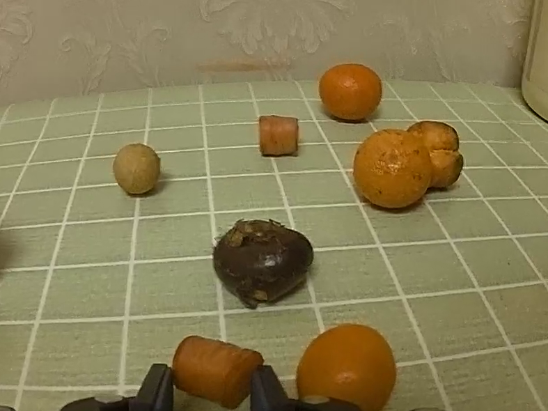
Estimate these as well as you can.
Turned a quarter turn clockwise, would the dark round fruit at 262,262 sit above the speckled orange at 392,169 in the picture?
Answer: Yes
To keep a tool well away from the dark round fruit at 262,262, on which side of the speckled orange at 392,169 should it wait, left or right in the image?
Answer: Right
